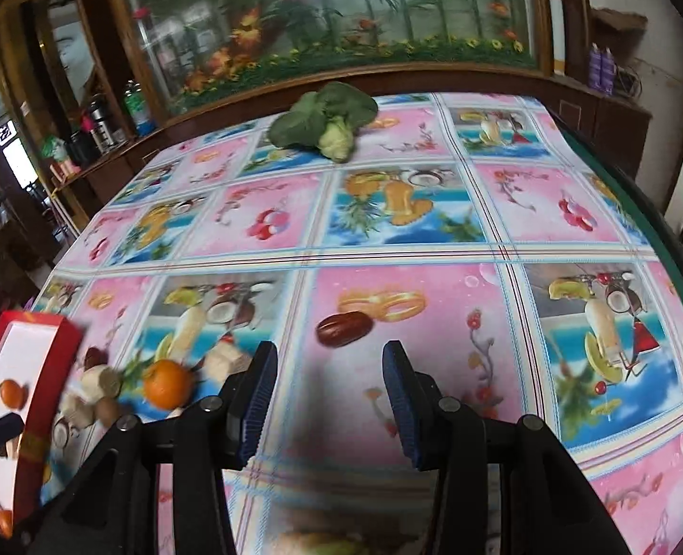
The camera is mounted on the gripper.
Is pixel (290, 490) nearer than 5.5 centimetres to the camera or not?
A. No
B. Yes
A
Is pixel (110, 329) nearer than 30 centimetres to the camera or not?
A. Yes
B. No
A
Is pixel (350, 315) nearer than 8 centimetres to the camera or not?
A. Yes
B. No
B
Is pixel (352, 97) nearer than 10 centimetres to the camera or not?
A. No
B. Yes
A
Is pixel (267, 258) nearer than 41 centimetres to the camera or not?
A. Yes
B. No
A
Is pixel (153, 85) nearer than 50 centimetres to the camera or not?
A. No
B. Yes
A
